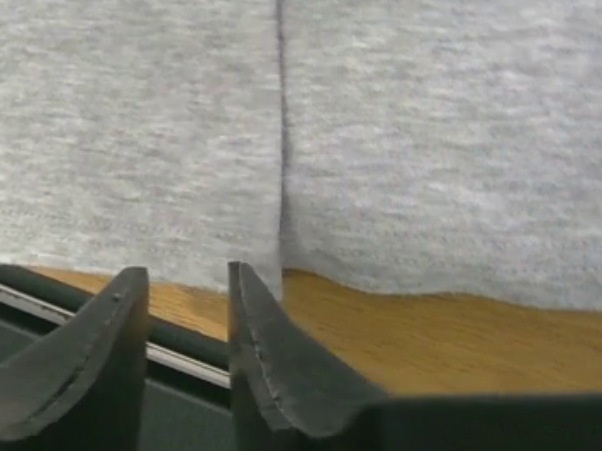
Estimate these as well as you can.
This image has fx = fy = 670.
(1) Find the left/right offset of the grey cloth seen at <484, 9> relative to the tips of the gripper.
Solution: 6.6 cm right
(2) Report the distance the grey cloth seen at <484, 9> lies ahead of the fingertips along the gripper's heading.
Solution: 4.5 cm
